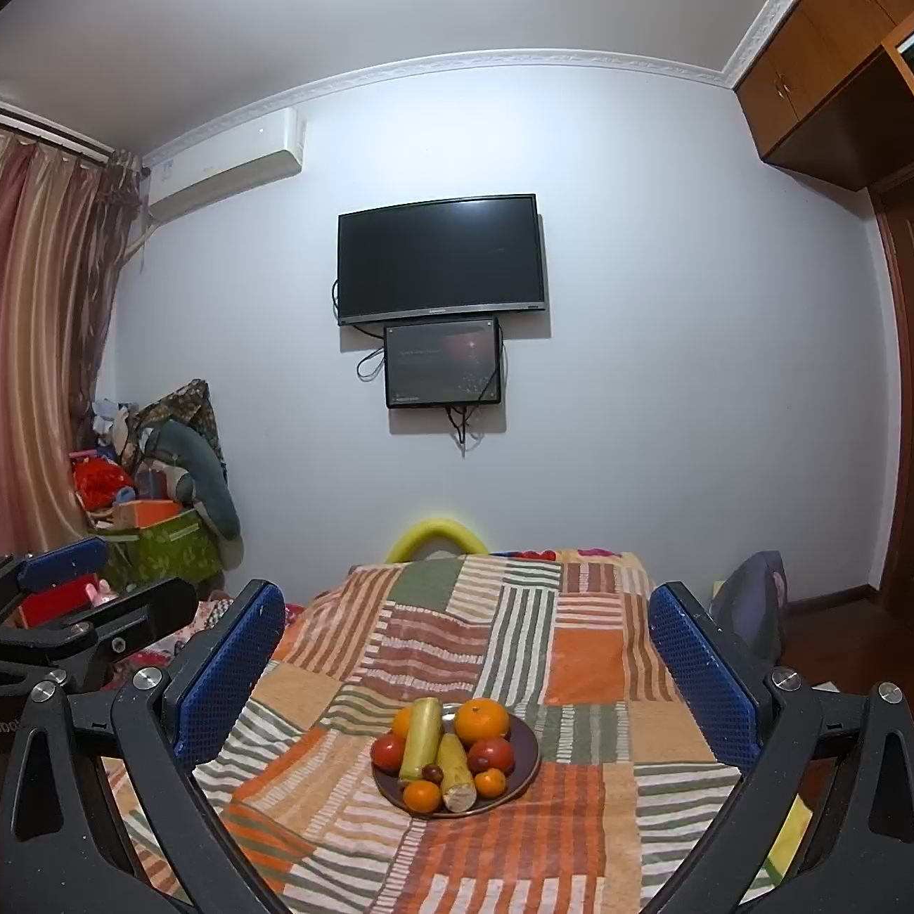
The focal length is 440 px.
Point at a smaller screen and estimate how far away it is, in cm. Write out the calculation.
Pixel: (442, 364)
Opposite edges: (384, 370), (502, 363)
Apparent size = sqrt((502 - 384)^2 + (370 - 363)^2) = 118 px
Actual size: about 39.5 cm
Depth = focal length * actual size / apparent size = 440 * 39.5 / 118 = 147.3 cm
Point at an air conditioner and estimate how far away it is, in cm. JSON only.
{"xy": [227, 162], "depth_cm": 130.5}
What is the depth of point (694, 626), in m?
0.098
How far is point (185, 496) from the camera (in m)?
1.472
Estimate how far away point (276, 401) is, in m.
1.575
